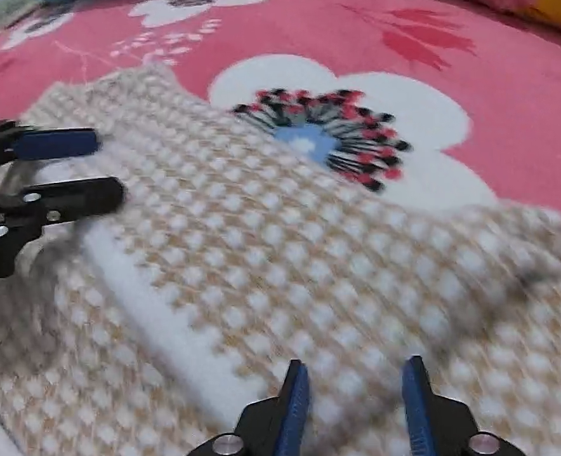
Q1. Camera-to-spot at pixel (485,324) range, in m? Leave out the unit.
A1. 0.119

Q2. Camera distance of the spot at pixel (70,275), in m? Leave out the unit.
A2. 0.158

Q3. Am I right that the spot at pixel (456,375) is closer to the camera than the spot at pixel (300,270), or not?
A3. Yes.

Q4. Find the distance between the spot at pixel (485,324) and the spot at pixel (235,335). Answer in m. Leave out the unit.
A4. 0.087

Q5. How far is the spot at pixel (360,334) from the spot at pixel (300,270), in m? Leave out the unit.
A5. 0.032

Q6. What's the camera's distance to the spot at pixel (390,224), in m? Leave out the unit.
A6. 0.142

